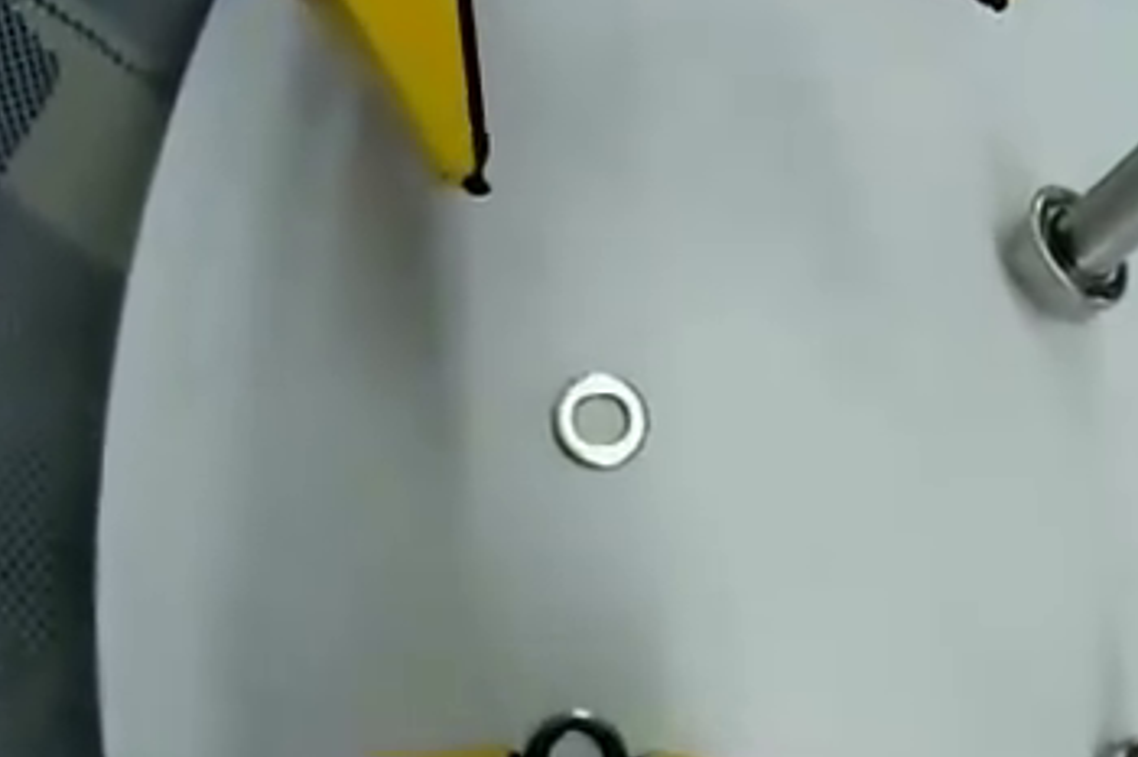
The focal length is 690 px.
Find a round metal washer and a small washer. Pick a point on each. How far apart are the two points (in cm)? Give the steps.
Round metal washer: at (596, 388), depth ≈ 13.8 cm
Small washer: at (567, 722), depth ≈ 12.3 cm
Difference in the image plane ≈ 6.4 cm
Depth difference = 13.8 - 12.3 = 1.5 cm
Distance = √(difference in the image plane² + depth difference²) = √(6.4² + 1.5²) = 6.6 cm
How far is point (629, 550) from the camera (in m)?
0.131
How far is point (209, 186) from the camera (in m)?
0.153
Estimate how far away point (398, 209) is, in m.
0.150
